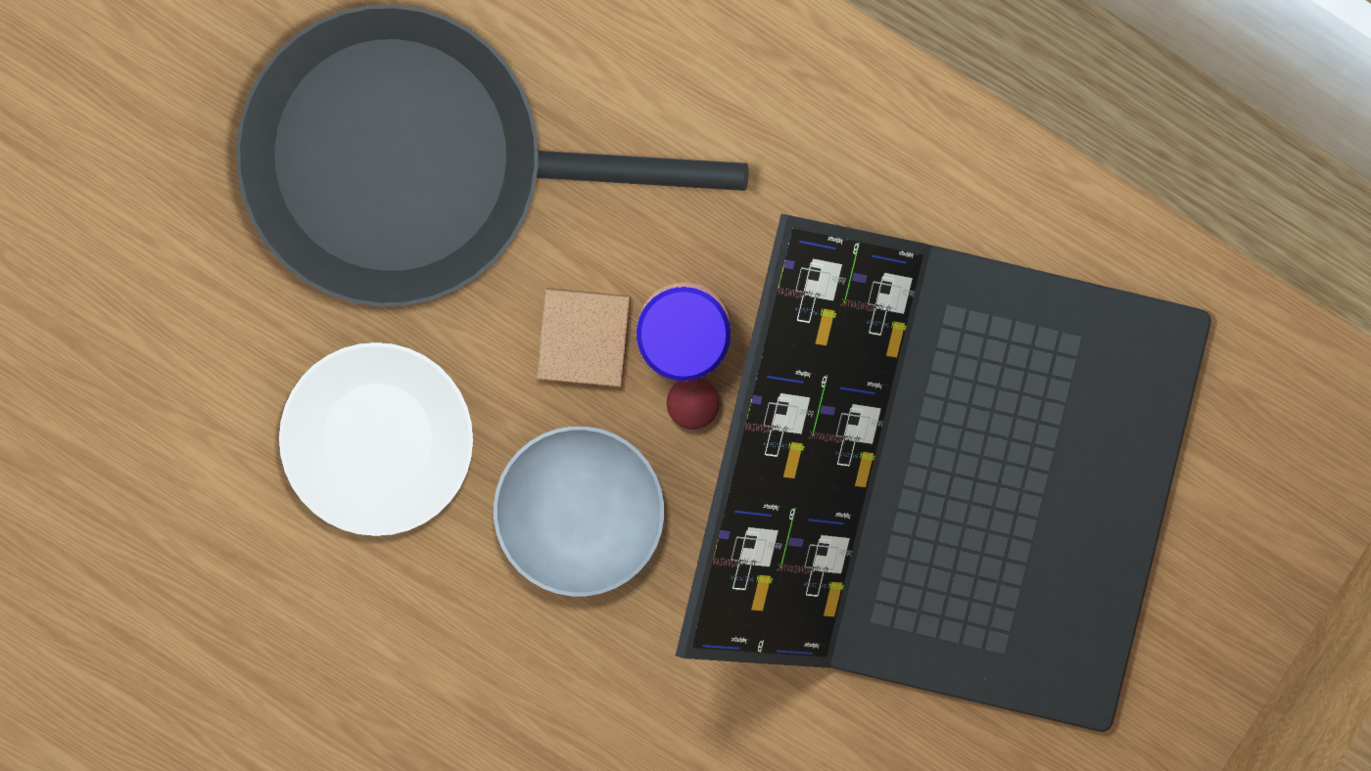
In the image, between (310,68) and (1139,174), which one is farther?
(1139,174)

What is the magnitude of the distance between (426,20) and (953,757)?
73.0 centimetres

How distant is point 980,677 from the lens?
13.027 ft

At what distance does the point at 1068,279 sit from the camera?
12.967 ft

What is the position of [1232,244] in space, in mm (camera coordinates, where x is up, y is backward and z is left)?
(138, -4811, -533)

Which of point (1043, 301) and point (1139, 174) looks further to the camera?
point (1139, 174)

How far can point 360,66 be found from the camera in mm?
3951

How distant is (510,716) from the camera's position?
13.076 feet

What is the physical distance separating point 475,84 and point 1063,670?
66.7 cm

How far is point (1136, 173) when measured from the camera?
480.7 centimetres

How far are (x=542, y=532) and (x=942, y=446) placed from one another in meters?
0.329

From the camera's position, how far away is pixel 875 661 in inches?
156.30

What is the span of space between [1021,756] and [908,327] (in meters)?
0.361

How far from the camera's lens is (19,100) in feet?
12.983

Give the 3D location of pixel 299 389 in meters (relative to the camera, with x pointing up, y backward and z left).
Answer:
(-0.004, -3.946, 0.309)

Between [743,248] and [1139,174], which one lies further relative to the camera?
[1139,174]

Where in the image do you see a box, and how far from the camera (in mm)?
(583, 337), 3936 mm

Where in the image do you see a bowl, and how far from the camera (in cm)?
(579, 511), 397.1 cm

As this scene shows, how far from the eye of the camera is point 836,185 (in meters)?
3.960
